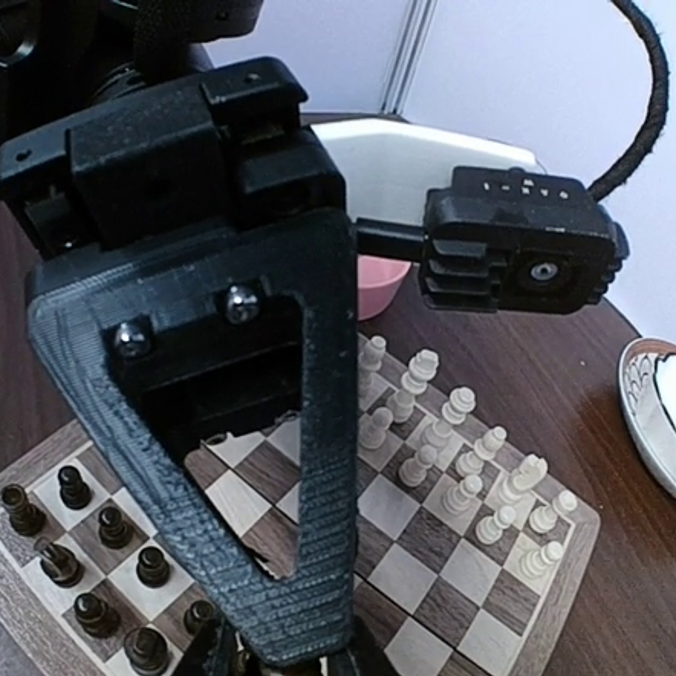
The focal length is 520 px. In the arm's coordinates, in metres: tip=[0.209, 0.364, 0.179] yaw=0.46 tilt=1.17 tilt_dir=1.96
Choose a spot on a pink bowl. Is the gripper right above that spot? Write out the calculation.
Pink bowl: pixel (381, 289)
Spot straight below the gripper: (283, 640)
Gap right in the picture ≈ 0.100 m
Gap up in the picture ≈ 0.279 m
Picture right, in the arm's axes = (cos(yaw), sin(yaw)) = (cos(0.46), sin(0.46)) = (0.896, 0.444)
Picture up, in the arm's axes = (-sin(yaw), cos(yaw)) = (-0.444, 0.896)
Move = gap right · picture right + gap up · picture up = 0.100 · (0.896, 0.444) + 0.279 · (-0.444, 0.896) = (-0.034, 0.294) m
Goal = tip + move = (0.209, 0.364) + (-0.034, 0.294) = (0.175, 0.658) m
Length of the move = √((-0.034)² + 0.294²) = 0.296 m
Lined up (within 0.02 m)? 0.296 ≥ 0.02, so no
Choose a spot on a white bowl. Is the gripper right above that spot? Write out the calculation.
White bowl: pixel (673, 439)
Spot straight below the gripper: (283, 640)
Gap right in the picture ≈ 0.331 m
Gap up in the picture ≈ 0.150 m
Picture right, in the arm's axes = (cos(yaw), sin(yaw)) = (cos(0.46), sin(0.46)) = (0.896, 0.444)
Picture up, in the arm's axes = (-sin(yaw), cos(yaw)) = (-0.444, 0.896)
Move = gap right · picture right + gap up · picture up = 0.331 · (0.896, 0.444) + 0.150 · (-0.444, 0.896) = (0.230, 0.281) m
Goal = tip + move = (0.209, 0.364) + (0.230, 0.281) = (0.439, 0.645) m
Length of the move = √(0.230² + 0.281²) = 0.363 m
Lined up (within 0.02 m)? 0.363 ≥ 0.02, so no
